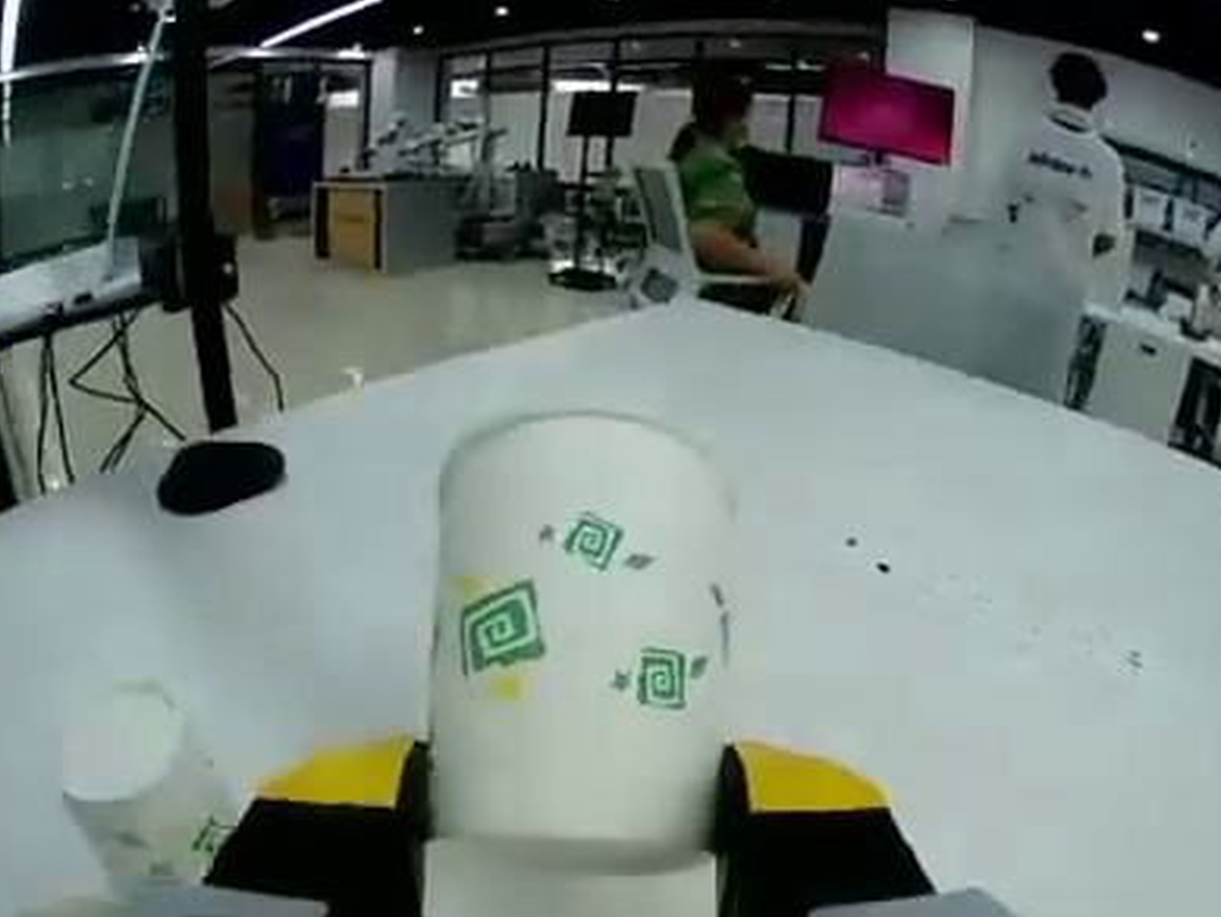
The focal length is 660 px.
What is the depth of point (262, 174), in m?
5.373
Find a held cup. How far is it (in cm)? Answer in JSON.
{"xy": [572, 623], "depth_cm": 10.0}
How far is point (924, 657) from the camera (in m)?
0.321
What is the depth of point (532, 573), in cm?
10.7
